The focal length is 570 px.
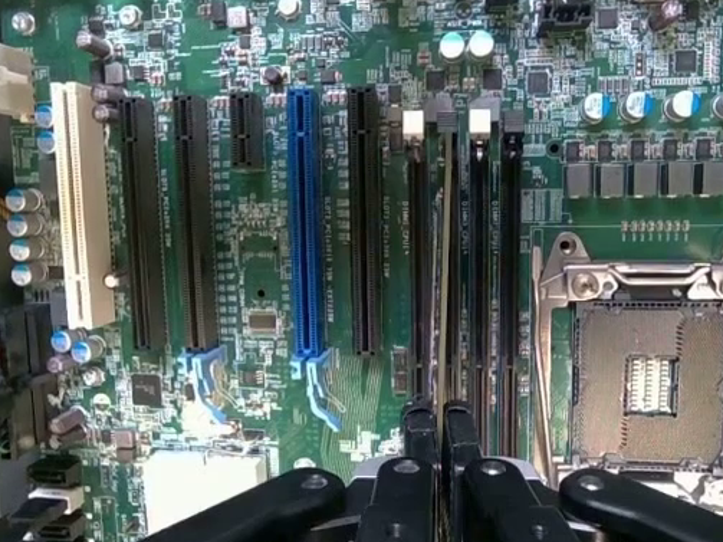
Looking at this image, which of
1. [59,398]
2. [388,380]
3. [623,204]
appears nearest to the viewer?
[623,204]

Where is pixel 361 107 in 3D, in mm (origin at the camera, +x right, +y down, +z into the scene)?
(0, -54, 184)

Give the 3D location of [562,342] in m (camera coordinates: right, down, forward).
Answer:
(0.068, 0.024, 0.189)

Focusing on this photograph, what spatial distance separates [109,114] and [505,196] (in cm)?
13.9

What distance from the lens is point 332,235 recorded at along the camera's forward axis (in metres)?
0.20

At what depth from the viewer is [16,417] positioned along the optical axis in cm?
20.8

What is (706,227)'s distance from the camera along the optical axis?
177 millimetres

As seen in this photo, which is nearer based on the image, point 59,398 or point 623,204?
point 623,204

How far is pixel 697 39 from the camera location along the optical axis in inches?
6.74

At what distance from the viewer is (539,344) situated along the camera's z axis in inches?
6.99

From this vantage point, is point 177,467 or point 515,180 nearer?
point 515,180

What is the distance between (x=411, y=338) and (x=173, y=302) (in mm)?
89

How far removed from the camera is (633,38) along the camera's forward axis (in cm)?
17.4

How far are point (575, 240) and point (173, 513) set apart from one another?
17.4 cm

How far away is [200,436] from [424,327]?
3.81 inches

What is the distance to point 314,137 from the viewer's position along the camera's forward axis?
0.19 m

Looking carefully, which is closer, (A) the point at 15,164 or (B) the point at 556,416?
(B) the point at 556,416

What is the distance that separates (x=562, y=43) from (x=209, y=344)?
0.16 m

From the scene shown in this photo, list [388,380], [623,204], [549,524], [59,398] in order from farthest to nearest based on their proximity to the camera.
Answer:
[59,398], [388,380], [623,204], [549,524]

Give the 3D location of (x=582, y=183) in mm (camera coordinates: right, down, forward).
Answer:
(71, -28, 178)

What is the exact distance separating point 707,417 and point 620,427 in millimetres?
29

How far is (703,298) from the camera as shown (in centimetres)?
17.9

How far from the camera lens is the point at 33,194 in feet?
0.70
